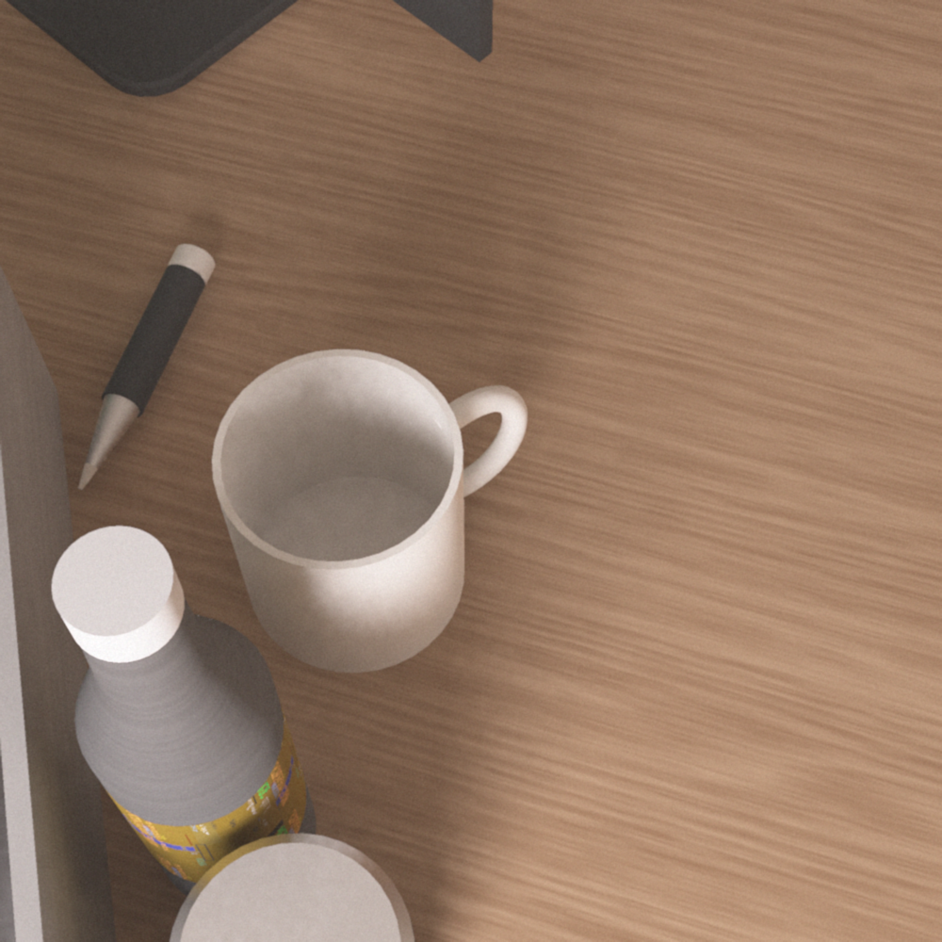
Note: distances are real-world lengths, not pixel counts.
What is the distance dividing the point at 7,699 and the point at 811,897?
298 mm

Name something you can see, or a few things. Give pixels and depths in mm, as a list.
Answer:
- bottle (175, 709): 433 mm
- mug (350, 495): 657 mm

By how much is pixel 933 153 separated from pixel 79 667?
17.93 inches

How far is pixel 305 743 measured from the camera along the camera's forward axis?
0.61 metres

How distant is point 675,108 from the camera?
75.9 cm

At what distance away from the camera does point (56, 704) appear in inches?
21.54

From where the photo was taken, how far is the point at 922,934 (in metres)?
0.58

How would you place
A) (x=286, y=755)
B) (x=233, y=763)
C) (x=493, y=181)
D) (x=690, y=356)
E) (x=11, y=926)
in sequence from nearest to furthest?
(x=233, y=763)
(x=286, y=755)
(x=11, y=926)
(x=690, y=356)
(x=493, y=181)

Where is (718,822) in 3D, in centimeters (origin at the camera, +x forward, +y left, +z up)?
(59.6, -9.4, -13.3)

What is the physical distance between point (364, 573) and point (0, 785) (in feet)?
0.57

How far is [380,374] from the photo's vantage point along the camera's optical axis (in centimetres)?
58.4

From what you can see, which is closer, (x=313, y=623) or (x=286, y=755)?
(x=286, y=755)

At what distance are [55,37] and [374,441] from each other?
0.30m

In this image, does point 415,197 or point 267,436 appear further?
point 415,197

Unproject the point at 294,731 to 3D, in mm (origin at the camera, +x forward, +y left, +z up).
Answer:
(613, 69, -101)

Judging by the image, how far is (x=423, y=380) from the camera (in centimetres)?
57.3

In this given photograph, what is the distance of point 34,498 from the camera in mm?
581

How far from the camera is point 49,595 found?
57.4 cm
